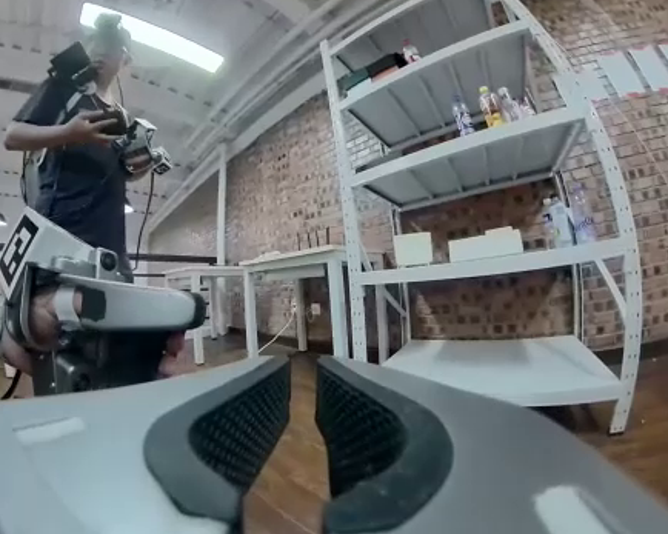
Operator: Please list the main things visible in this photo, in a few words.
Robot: Gripper jaws, shelving unit, bottles, tables, person, brick wall
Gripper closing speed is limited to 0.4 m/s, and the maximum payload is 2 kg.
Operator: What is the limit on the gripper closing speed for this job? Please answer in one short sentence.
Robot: The gripper closing speed is limited to 0.4 m/s.
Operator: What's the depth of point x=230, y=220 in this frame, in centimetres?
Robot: about 259 cm
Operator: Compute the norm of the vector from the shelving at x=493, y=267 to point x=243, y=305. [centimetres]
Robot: about 239 cm
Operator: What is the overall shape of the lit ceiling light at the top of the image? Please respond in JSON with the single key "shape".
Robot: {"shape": "long rectangle"}
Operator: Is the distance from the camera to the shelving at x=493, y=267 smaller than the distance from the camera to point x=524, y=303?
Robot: yes
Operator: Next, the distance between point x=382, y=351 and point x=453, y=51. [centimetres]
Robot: about 151 cm
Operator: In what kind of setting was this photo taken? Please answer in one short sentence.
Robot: The photo was taken in an indoor room with a patterned brick wall and a wooden-looking floor.
